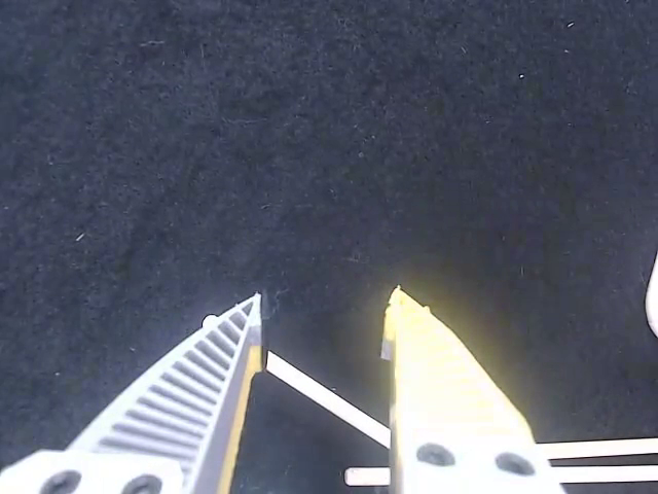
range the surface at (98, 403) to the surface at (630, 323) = 0.21 m
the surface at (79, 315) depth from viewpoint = 0.15 m
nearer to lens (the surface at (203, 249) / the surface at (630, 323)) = the surface at (203, 249)
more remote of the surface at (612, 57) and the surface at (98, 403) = the surface at (612, 57)
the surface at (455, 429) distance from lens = 0.08 m
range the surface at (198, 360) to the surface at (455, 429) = 0.06 m
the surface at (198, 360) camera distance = 0.11 m
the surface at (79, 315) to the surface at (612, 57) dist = 0.25 m
